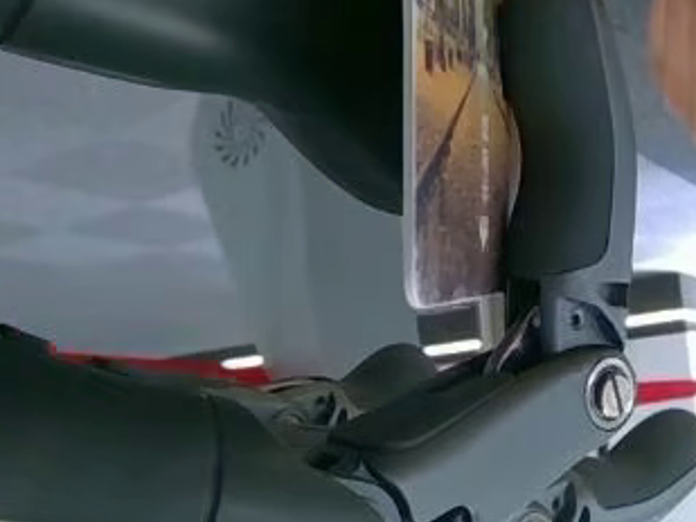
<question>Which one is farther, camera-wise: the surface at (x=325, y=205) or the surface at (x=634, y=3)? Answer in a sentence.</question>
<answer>From the camera's viewpoint, the farther of the surface at (x=325, y=205) and the surface at (x=634, y=3) is the surface at (x=634, y=3).</answer>
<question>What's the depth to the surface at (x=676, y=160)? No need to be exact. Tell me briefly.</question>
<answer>The surface at (x=676, y=160) sits 3.2 m from the camera.</answer>
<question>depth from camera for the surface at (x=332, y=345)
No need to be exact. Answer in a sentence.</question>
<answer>From the viewpoint of this photo, the surface at (x=332, y=345) is 1.2 m away.</answer>
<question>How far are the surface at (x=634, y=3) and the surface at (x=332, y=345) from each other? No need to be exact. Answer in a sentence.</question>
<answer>The actual distance between the surface at (x=634, y=3) and the surface at (x=332, y=345) is close to 1.2 m.</answer>
